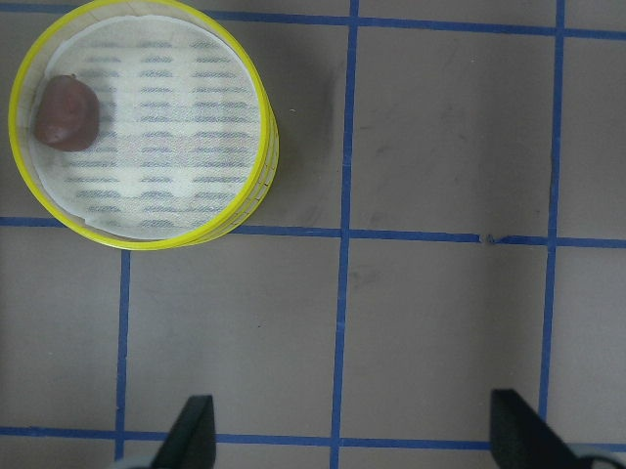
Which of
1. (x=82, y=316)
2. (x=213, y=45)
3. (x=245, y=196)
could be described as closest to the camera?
(x=245, y=196)

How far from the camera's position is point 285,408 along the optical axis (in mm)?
513

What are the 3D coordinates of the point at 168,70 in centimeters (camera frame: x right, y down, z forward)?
(-13.8, -14.8, 41.6)

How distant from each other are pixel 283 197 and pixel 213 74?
152 mm

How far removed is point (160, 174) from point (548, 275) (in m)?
0.433

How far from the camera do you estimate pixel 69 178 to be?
1.355ft

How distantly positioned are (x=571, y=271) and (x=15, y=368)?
0.641 meters

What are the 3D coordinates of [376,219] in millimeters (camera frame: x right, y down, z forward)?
(65, -14, 511)

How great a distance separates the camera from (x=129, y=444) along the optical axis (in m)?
0.511

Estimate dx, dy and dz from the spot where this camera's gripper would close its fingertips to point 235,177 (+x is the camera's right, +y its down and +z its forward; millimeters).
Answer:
(-88, -110, 258)

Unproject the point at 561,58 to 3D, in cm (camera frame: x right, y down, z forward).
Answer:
(27.5, -19.7, 50.9)

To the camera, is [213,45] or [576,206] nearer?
[213,45]

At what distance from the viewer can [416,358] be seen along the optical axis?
51.5 centimetres

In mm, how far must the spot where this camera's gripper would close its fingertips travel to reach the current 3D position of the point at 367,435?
398

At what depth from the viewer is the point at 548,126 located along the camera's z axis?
20.12 inches

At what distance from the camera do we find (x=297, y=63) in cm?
50.4

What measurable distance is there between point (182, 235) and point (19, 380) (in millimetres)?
303

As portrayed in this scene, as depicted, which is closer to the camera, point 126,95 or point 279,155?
point 126,95

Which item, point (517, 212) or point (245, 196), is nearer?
point (245, 196)

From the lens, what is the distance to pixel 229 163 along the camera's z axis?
41.7cm

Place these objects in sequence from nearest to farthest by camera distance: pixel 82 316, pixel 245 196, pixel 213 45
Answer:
pixel 245 196, pixel 213 45, pixel 82 316

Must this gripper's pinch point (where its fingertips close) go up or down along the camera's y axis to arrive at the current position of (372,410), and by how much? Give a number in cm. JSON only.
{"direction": "down", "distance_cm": 14.5}

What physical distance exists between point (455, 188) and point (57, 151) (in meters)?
0.406

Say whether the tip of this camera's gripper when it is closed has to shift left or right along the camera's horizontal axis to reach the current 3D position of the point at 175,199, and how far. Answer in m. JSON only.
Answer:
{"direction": "left", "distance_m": 0.144}

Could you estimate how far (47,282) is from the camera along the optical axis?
50.3 centimetres

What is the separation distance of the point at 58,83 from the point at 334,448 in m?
0.467

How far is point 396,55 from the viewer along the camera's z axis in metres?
0.507
